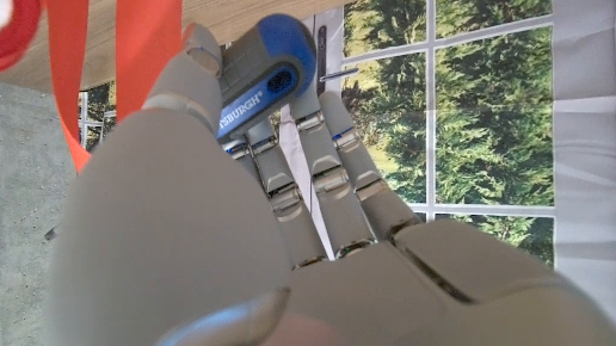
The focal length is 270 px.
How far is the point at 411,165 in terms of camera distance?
15.00 inches

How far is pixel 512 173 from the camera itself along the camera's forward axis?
34.6cm

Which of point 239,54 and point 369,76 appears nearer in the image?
point 239,54

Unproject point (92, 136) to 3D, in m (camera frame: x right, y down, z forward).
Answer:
(-0.597, -0.094, 0.670)

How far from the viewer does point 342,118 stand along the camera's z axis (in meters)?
0.138

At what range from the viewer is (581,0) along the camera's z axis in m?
0.344

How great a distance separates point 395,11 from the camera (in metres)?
0.407

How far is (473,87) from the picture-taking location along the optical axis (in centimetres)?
36.8

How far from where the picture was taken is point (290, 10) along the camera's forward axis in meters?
0.432

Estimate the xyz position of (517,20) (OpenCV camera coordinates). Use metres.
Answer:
(0.240, -0.161, 0.361)

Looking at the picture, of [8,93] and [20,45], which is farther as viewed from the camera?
[8,93]

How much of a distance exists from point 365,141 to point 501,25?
7.59 inches

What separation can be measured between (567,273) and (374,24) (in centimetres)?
36.2

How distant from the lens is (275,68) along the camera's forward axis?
110 millimetres

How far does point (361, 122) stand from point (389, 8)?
0.149 metres

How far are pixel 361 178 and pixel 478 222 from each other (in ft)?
0.969

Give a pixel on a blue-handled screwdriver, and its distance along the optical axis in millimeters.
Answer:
[270,70], 110 millimeters

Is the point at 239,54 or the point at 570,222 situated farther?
the point at 570,222
